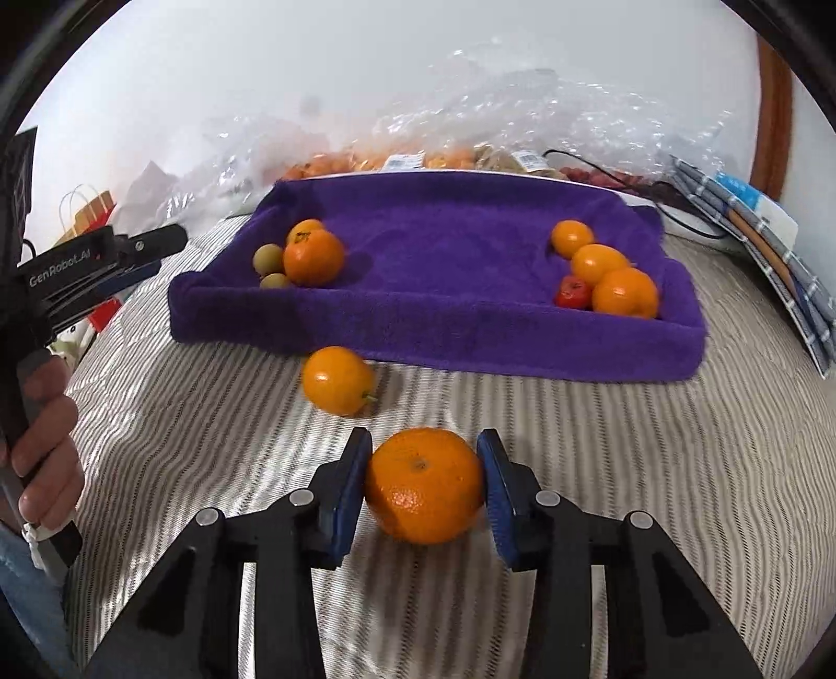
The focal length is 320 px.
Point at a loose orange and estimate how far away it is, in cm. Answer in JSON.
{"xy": [336, 379], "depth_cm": 13.5}
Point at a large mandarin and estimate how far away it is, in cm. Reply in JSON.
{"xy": [424, 486], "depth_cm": 9.1}
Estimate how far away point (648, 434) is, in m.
0.13
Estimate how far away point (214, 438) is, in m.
0.14
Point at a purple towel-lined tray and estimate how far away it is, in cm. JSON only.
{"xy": [433, 324], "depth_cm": 14.8}
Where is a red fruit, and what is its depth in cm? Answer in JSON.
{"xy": [573, 292], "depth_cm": 16.3}
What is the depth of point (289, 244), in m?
0.20
